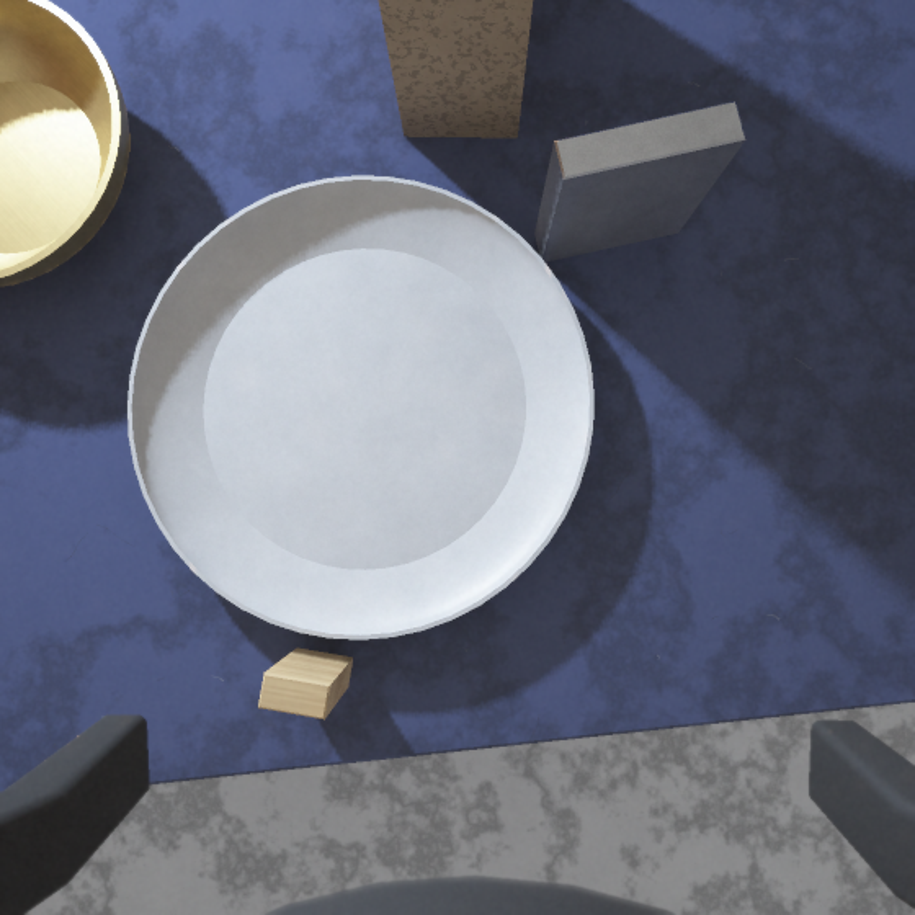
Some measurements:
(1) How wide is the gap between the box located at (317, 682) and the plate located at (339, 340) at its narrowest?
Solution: 0.4 inches
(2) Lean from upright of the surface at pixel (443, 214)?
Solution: 60°
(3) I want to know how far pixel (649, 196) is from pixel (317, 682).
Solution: 10.0 inches
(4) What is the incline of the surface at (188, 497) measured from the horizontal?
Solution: 22°
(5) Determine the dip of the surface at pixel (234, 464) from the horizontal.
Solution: 0°
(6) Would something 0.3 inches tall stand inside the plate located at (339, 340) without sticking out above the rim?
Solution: yes
